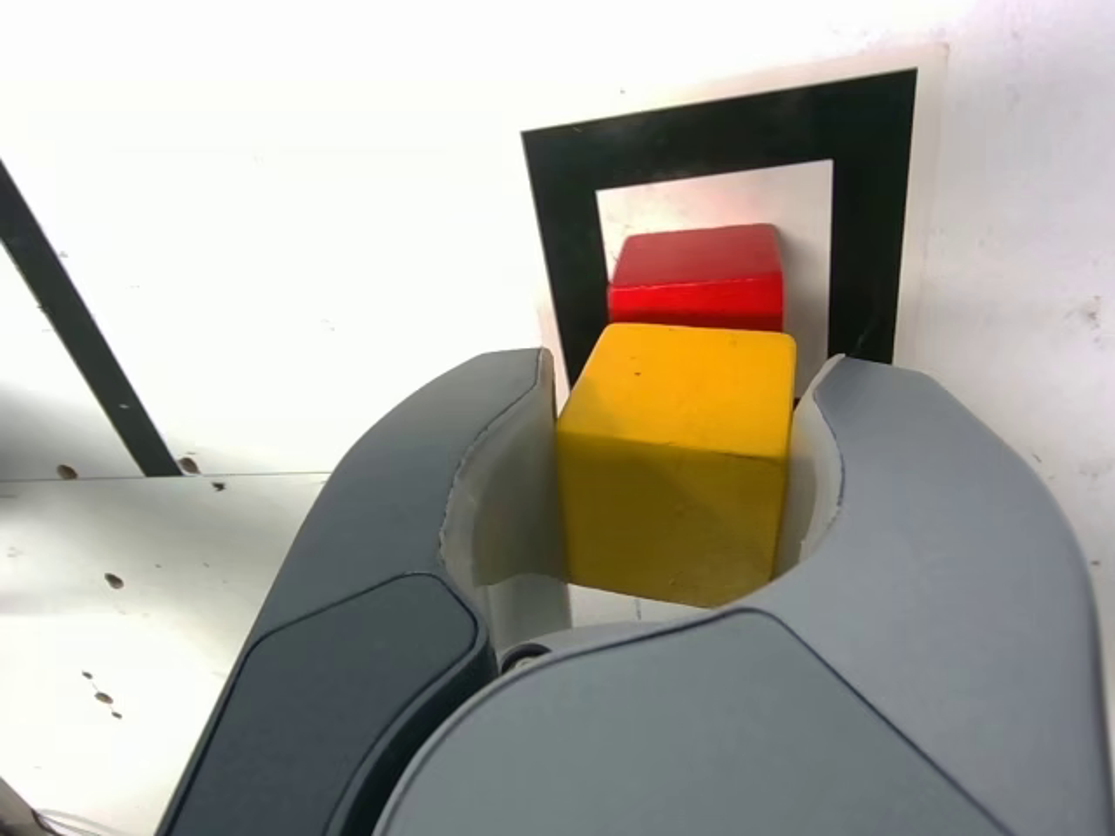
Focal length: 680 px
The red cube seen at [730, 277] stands 4.2 cm high.
